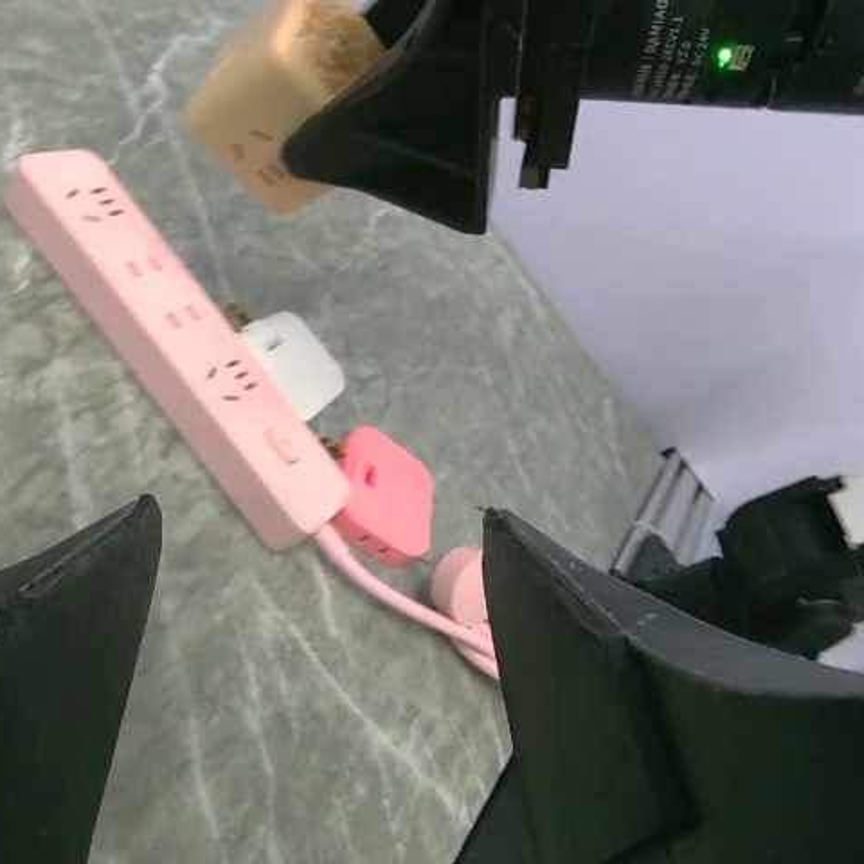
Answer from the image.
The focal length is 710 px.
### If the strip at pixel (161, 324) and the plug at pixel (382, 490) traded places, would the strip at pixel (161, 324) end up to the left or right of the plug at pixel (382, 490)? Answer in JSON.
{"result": "right"}

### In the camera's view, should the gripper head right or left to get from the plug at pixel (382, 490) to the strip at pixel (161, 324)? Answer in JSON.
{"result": "left"}

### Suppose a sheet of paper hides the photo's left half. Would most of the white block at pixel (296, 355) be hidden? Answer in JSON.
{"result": "yes"}

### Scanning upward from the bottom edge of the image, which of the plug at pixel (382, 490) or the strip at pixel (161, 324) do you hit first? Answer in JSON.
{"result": "the plug"}

